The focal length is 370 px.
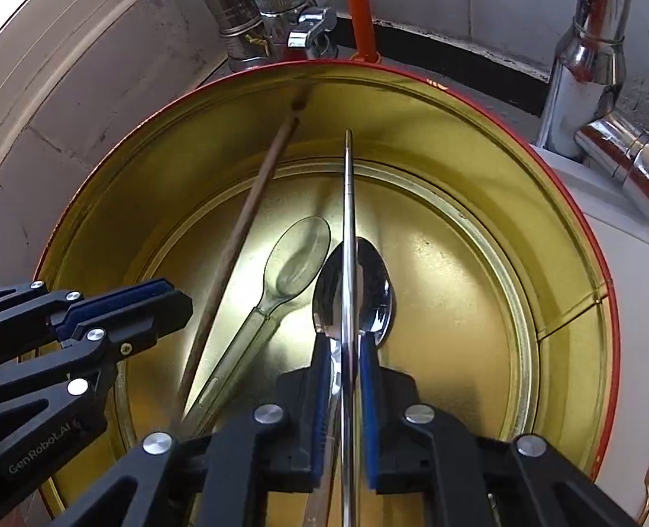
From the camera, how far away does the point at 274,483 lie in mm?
67

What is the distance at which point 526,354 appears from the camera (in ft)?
0.501

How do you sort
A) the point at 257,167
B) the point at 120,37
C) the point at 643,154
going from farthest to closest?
1. the point at 120,37
2. the point at 257,167
3. the point at 643,154

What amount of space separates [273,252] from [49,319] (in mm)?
127

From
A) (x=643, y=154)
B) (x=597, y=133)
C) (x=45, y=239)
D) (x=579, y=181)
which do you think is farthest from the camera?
(x=45, y=239)

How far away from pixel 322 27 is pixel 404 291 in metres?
0.138

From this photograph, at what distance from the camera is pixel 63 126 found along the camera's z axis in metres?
0.303

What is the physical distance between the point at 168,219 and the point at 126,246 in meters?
0.037

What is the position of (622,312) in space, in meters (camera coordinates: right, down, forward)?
(0.160, 0.028, 0.146)

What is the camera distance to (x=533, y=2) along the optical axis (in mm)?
206

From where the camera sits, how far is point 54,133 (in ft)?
0.980

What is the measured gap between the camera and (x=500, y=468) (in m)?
0.063

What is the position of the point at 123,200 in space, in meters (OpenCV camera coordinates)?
(-0.130, -0.039, 0.205)

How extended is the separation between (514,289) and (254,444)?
0.491ft

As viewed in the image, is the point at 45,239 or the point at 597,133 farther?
the point at 45,239

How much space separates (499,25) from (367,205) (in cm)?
23.5

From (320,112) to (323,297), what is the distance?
0.101 m

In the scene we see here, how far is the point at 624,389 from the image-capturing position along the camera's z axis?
13.1 cm

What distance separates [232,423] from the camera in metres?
0.076

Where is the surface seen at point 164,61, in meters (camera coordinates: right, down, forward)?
(-0.198, -0.239, 0.357)

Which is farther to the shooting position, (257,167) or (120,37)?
(120,37)

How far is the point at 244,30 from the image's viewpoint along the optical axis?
31.9 centimetres

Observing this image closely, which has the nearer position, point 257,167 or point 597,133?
point 597,133
